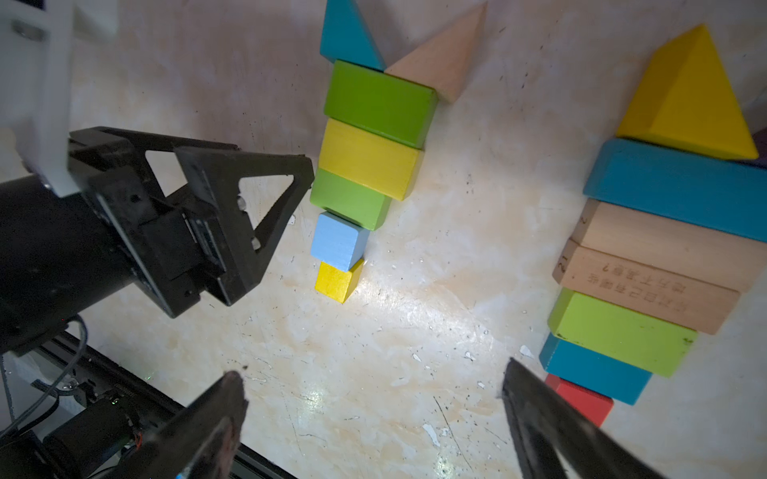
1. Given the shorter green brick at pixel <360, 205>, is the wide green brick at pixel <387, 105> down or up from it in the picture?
up
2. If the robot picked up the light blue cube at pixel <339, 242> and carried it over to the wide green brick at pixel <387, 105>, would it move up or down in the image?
up
